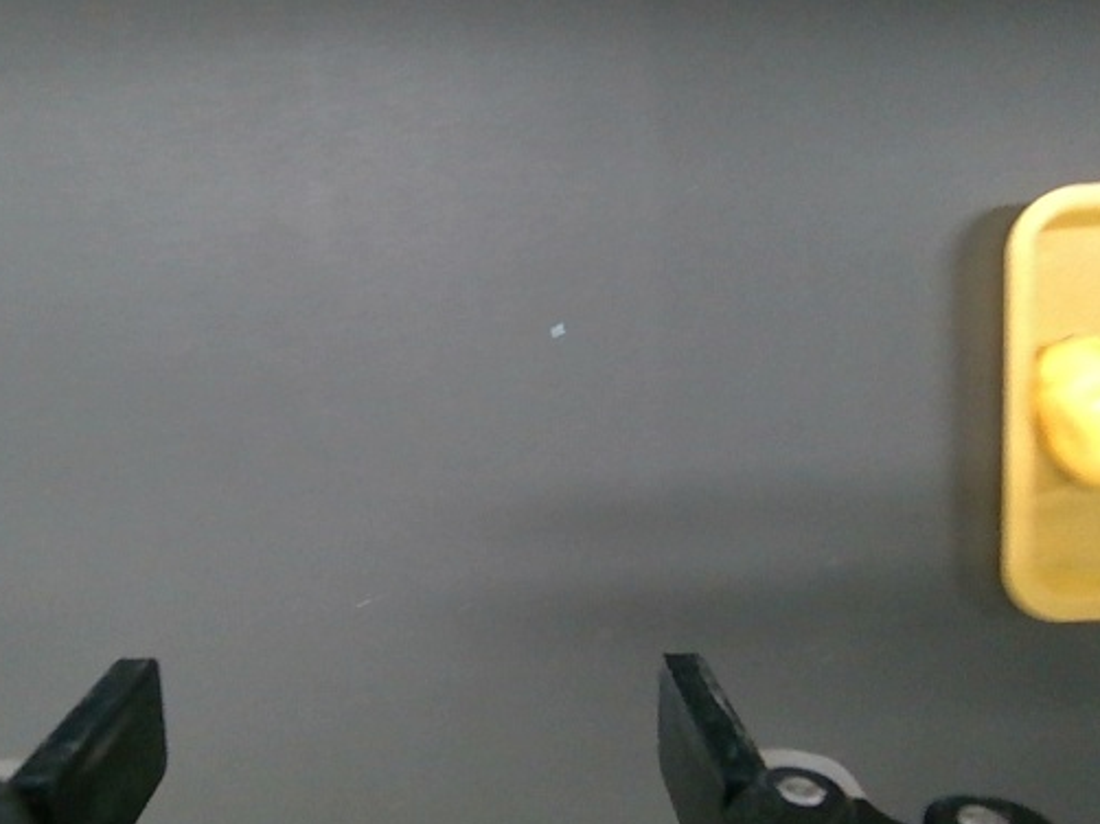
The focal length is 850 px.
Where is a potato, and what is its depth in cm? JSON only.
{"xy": [1094, 408], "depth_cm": 48.8}
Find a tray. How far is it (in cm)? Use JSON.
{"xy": [1030, 513], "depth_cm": 52.5}
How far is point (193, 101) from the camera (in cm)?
53.5
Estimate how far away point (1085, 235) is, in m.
0.52
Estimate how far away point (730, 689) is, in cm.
55.7
